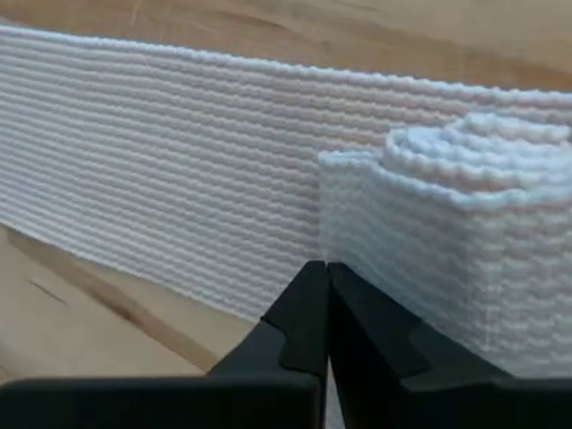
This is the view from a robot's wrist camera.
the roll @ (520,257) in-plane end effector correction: Right: 0.03m and up: 0.02m
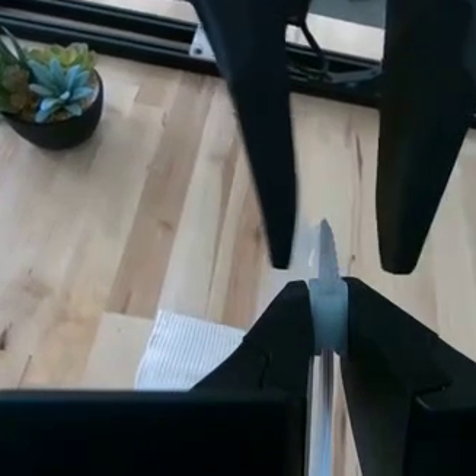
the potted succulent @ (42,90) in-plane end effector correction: Left: 0.22m and up: 0.02m
